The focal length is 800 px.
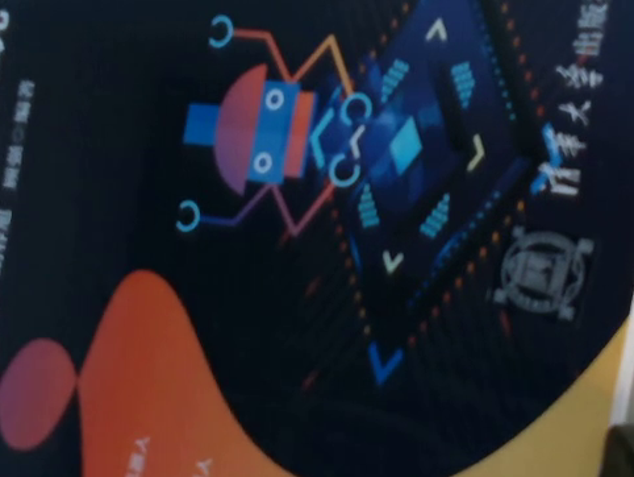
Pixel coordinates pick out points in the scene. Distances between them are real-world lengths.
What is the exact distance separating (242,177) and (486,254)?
51 millimetres

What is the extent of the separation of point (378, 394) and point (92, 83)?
0.094 m

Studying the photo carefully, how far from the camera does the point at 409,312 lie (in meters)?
0.134

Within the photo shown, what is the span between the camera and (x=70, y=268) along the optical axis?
175 mm

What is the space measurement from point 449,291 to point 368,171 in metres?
0.026

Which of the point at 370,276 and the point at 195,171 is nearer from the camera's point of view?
the point at 370,276

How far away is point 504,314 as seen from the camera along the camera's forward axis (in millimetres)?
126

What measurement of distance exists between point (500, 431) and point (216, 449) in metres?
0.056

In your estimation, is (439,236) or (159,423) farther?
(159,423)

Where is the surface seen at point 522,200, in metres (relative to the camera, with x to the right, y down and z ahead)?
(0.033, -0.006, 0.127)

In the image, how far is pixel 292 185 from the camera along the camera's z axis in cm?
14.8

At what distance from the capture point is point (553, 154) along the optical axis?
0.125 m

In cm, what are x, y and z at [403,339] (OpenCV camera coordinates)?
(1.5, 1.7, 13.4)

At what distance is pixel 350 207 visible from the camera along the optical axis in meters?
0.142

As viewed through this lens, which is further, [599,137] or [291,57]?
[291,57]

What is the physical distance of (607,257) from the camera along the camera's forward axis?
0.120 meters

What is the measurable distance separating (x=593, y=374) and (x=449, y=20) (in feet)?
0.206

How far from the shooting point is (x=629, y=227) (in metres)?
0.119

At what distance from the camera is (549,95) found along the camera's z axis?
0.126 metres

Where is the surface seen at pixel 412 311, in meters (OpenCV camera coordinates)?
(0.016, 0.012, 0.134)

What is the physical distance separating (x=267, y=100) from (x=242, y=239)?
0.027m
